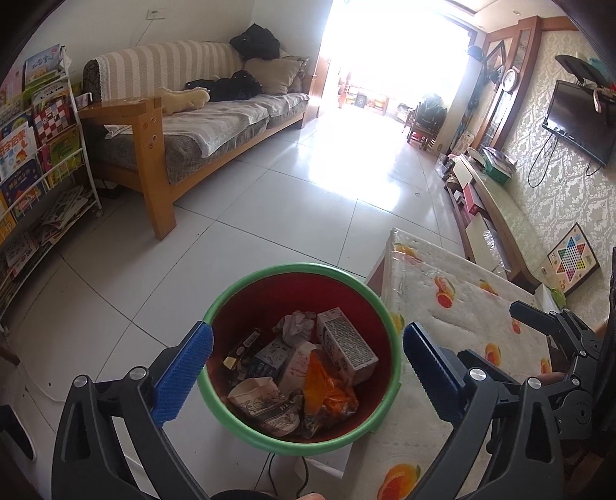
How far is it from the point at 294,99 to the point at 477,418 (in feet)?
6.899

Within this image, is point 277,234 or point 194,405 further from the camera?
point 277,234

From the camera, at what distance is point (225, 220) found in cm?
104.7

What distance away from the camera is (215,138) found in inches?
35.14

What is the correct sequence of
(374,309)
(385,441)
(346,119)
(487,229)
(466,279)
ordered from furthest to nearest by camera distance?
(346,119) > (487,229) > (466,279) > (374,309) > (385,441)

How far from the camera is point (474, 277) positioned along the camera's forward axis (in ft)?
1.495

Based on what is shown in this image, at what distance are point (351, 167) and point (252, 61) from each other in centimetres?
130.5

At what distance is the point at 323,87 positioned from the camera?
7.408ft

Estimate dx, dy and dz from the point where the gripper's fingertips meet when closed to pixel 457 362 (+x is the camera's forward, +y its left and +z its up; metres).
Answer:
(-0.057, -0.059, -0.006)

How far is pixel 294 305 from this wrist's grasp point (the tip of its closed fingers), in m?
0.241

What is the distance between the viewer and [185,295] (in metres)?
0.754

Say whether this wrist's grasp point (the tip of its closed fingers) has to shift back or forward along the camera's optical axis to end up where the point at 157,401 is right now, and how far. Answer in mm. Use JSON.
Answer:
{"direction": "back", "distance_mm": 73}

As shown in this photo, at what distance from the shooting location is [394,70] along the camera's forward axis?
312.2cm

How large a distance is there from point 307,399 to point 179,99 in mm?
1447

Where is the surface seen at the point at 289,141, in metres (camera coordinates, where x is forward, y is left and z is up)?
(1.846, 0.164, 1.003)

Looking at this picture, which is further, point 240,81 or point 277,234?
point 240,81

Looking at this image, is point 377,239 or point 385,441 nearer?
point 385,441

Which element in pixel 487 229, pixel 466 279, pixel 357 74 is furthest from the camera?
pixel 357 74

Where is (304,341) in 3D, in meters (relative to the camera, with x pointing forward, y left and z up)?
(0.329, 0.006, -0.119)

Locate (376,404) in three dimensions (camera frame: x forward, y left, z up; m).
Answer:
(0.230, -0.079, -0.168)

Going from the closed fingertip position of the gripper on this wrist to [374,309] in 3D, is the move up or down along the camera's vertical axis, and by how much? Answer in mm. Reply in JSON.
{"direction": "down", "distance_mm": 34}

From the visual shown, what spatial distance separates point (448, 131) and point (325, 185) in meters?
2.473

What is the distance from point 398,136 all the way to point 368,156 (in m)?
1.473

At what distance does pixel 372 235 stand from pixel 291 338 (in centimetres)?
95.4

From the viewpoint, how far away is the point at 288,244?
1028 mm

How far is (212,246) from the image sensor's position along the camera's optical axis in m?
0.926

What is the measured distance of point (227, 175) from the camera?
1.307 metres
